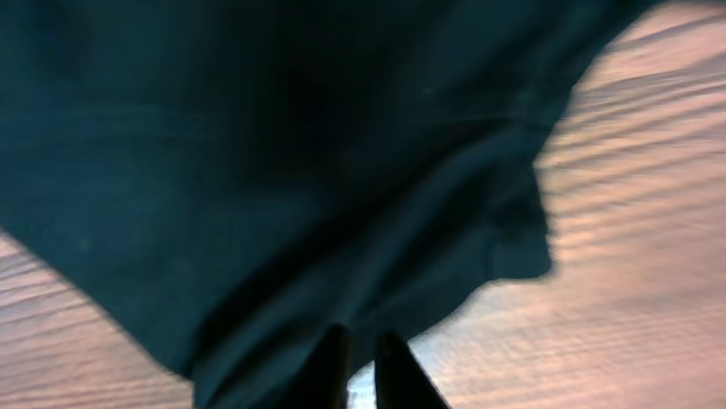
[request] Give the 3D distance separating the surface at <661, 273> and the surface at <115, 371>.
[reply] I get 225 millimetres.
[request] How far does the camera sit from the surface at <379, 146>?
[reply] The camera is 130 millimetres from the surface at <379, 146>.
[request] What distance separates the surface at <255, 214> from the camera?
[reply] Maybe 139 millimetres.
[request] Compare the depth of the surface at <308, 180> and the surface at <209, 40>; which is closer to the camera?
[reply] Looks like the surface at <209, 40>.
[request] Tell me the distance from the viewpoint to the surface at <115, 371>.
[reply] Its depth is about 159 millimetres.
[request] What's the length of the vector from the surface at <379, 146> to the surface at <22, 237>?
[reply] 125 millimetres or so.
